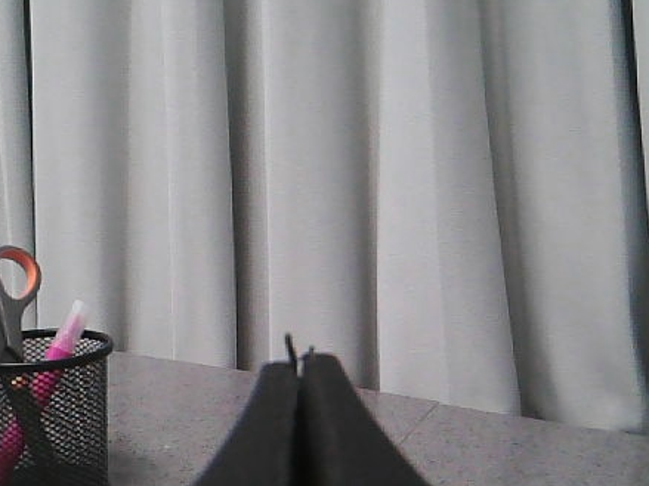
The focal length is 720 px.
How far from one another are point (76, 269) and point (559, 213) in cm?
52.1

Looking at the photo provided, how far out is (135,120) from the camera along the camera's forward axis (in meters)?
0.81

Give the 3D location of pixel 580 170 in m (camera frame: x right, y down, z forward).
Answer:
(0.221, -0.063, 0.635)

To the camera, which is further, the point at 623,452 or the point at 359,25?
the point at 359,25

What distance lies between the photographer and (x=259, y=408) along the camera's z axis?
95 millimetres

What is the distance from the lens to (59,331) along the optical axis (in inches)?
19.23

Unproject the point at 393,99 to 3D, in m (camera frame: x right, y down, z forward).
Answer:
(0.064, -0.132, 0.662)

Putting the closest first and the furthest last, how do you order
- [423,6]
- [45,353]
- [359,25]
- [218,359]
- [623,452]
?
[45,353]
[623,452]
[423,6]
[359,25]
[218,359]

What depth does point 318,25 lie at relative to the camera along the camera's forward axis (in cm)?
69.0

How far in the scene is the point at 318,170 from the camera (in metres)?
0.70

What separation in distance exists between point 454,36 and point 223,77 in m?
0.25

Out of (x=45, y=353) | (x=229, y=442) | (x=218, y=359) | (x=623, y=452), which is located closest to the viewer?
(x=229, y=442)

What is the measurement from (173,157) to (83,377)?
0.34m

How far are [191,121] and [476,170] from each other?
0.29m

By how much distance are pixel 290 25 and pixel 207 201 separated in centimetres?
19.6

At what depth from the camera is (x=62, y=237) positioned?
0.82 metres

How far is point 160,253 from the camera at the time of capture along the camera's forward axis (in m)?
0.80

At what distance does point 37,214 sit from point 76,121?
0.12 m

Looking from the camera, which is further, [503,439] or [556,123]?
[556,123]

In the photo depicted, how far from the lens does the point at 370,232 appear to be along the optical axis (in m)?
0.72

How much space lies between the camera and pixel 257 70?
75.1 cm

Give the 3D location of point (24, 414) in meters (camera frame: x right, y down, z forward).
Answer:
(-0.181, 0.103, 0.438)

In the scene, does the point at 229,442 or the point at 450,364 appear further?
the point at 450,364
